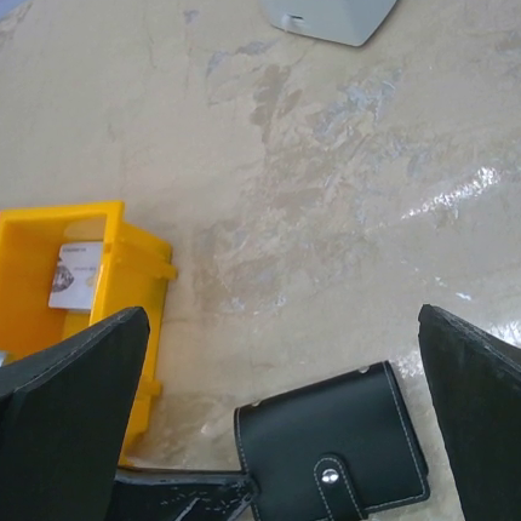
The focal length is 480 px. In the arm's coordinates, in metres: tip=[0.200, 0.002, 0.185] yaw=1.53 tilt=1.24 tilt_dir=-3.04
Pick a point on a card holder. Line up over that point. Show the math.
Card holder: pixel (330, 452)
Going straight down, the gripper lands at: (384, 369)
Gap right in the picture ≈ -0.033 m
Gap up in the picture ≈ -0.046 m
Picture right, in the arm's axes = (cos(yaw), sin(yaw)) = (cos(1.53), sin(1.53)) = (0.041, 0.999)
Picture up, in the arm's axes = (-sin(yaw), cos(yaw)) = (-0.999, 0.041)
Move = gap right × picture right + gap up × picture up = -0.033 × (0.041, 0.999) + (-0.046) × (-0.999, 0.041) = (0.045, -0.035) m
Goal = tip + move = (0.200, 0.002) + (0.045, -0.035) = (0.245, -0.033) m
Distance to move = √(0.045² + (-0.035)²) = 0.057 m
Already lined up (within 0.02 m)? 0.057 ≥ 0.02, so no
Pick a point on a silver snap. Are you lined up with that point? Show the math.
Silver snap: pixel (330, 476)
Going straight down, the gripper lands at: (384, 369)
Gap right in the picture ≈ -0.033 m
Gap up in the picture ≈ -0.059 m
Picture right, in the arm's axes = (cos(yaw), sin(yaw)) = (cos(1.53), sin(1.53)) = (0.041, 0.999)
Picture up, in the arm's axes = (-sin(yaw), cos(yaw)) = (-0.999, 0.041)
Move = gap right × picture right + gap up × picture up = -0.033 × (0.041, 0.999) + (-0.059) × (-0.999, 0.041) = (0.058, -0.035) m
Goal = tip + move = (0.200, 0.002) + (0.058, -0.035) = (0.258, -0.033) m
Distance to move = √(0.058² + (-0.035)²) = 0.068 m
Lined up (within 0.02 m)? 0.068 ≥ 0.02, so no
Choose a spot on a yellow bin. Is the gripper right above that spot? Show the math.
Yellow bin: pixel (15, 320)
Going straight down, the gripper lands at: (384, 369)
Gap right in the picture ≈ -0.274 m
Gap up in the picture ≈ 0.044 m
Picture right, in the arm's axes = (cos(yaw), sin(yaw)) = (cos(1.53), sin(1.53)) = (0.041, 0.999)
Picture up, in the arm's axes = (-sin(yaw), cos(yaw)) = (-0.999, 0.041)
Move = gap right × picture right + gap up × picture up = -0.274 × (0.041, 0.999) + 0.044 × (-0.999, 0.041) = (-0.055, -0.272) m
Goal = tip + move = (0.200, 0.002) + (-0.055, -0.272) = (0.145, -0.270) m
Distance to move = √((-0.055)² + (-0.272)²) = 0.278 m
Lined up (within 0.02 m)? 0.278 ≥ 0.02, so no
